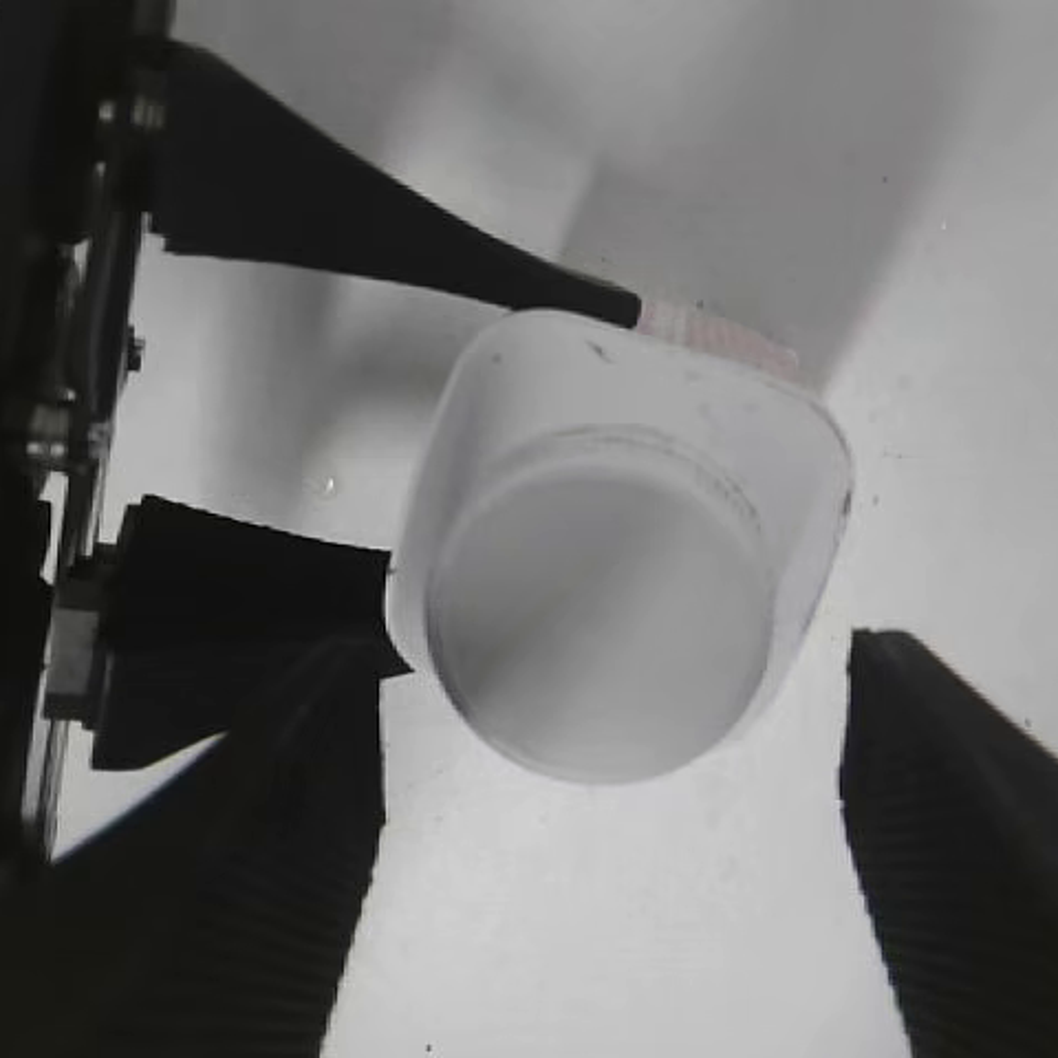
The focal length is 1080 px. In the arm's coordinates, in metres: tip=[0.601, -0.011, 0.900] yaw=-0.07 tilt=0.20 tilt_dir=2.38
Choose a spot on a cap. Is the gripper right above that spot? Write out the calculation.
Cap: at (596, 618)
Going straight down, the gripper lands at: (614, 713)
Gap right in the picture: about -0.002 m
Gap up in the picture: about 0.011 m
Picture right, in the arm's axes = (cos(yaw), sin(yaw)) = (cos(-0.07), sin(-0.07)) = (0.998, -0.070)
Picture up, in the arm's axes = (-sin(yaw), cos(yaw)) = (0.070, 0.998)
Move = gap right * picture right + gap up * picture up = -0.002 * (0.998, -0.070) + 0.011 * (0.070, 0.998) = (-0.001, 0.011) m
Goal = tip + move = (0.601, -0.011) + (-0.001, 0.011) = (0.600, 0.000) m
Distance to move = sqrt((-0.001)^2 + 0.011^2) = 0.011 m
Lined up (within 0.02 m)? 0.011 < 0.02, so yes
